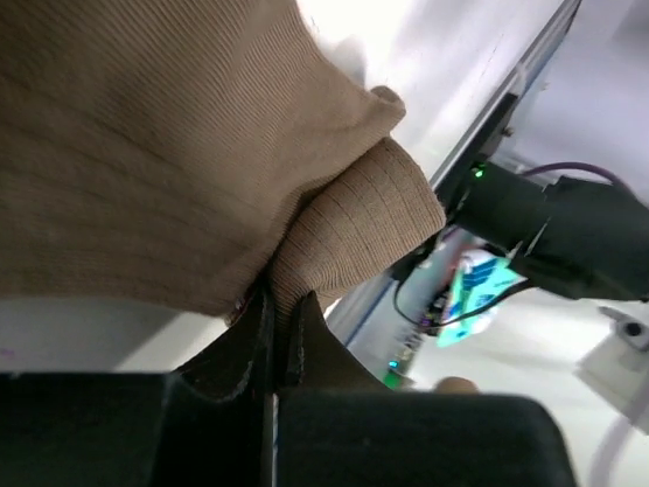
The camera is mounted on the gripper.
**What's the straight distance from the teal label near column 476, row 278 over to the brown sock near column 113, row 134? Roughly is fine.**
30 in

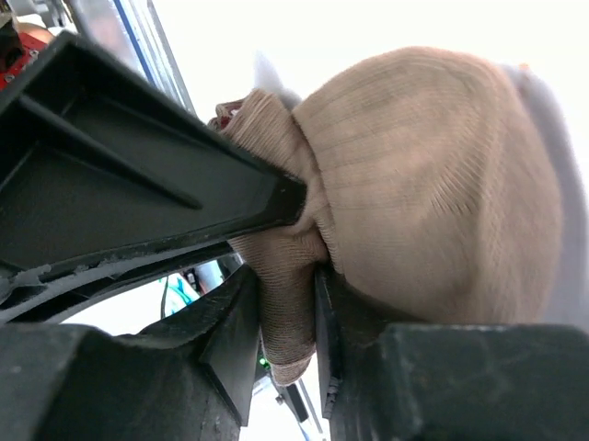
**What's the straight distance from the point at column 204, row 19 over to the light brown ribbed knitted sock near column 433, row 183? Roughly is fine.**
5 in

